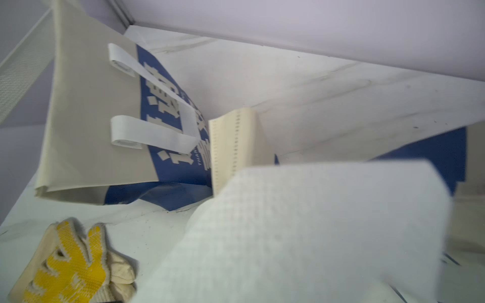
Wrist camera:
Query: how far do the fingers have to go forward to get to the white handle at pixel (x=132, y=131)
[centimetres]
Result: 9.2 cm in the pointing direction.
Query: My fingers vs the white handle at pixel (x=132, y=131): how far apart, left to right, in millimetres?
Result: For the white handle at pixel (x=132, y=131): 107 mm to the left.
